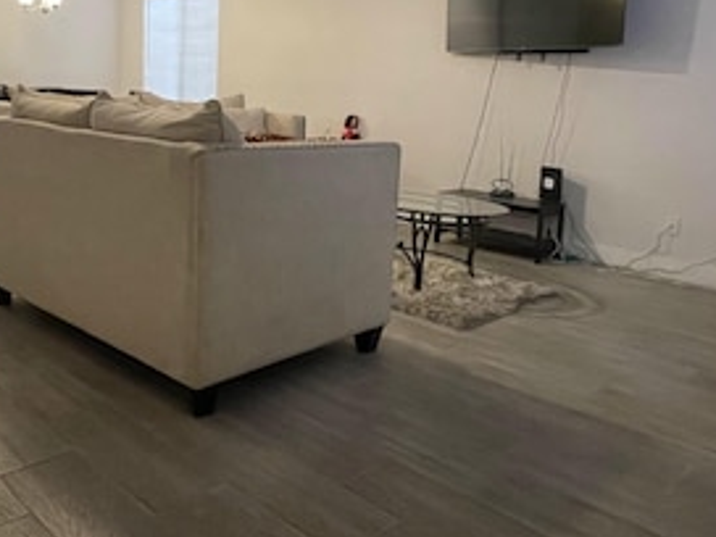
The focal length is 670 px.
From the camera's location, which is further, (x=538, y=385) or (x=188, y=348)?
(x=538, y=385)

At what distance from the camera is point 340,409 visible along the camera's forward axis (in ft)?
7.31

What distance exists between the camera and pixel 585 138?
427cm

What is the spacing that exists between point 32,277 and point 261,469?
4.60 feet

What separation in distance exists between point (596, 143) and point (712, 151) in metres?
0.67

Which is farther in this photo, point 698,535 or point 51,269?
point 51,269

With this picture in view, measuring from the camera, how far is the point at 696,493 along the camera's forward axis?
1.90 metres

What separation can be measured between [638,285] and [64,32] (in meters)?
6.74

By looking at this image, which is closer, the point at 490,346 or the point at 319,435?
the point at 319,435

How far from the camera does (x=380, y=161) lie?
242 centimetres

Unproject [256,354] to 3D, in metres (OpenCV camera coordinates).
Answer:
(-0.33, 0.26, 2.22)

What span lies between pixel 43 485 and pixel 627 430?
1.69 meters

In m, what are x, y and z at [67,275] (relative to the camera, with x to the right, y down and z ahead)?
(-1.07, 0.01, 2.49)

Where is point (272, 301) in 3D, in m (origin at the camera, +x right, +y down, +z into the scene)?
(-0.28, 0.09, 2.21)

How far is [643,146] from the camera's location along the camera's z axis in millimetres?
4039

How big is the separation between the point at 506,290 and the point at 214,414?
1882 mm

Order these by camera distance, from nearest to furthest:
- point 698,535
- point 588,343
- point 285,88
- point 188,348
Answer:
point 698,535 → point 188,348 → point 588,343 → point 285,88

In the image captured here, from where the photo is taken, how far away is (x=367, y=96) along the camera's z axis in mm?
5409

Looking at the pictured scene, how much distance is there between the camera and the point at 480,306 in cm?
327

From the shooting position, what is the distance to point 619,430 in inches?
86.9

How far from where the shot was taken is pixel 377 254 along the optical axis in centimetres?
254

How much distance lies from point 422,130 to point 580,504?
3.68m

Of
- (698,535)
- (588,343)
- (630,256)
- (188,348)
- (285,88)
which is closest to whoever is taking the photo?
(698,535)
